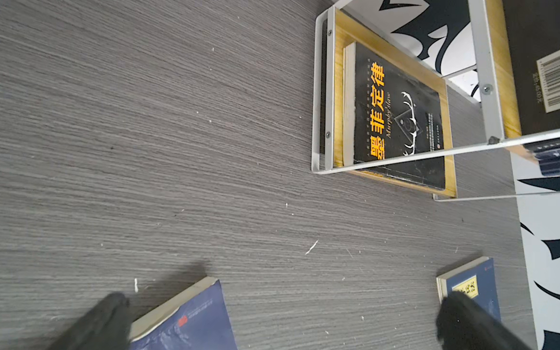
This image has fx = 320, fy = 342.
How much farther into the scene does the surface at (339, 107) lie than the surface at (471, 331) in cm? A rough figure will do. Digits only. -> 29
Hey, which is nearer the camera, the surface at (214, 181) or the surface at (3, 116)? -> surface at (3, 116)
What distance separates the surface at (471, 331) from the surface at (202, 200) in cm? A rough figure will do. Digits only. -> 25
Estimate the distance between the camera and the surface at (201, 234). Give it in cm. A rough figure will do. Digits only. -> 30
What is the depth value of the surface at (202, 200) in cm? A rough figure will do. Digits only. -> 31
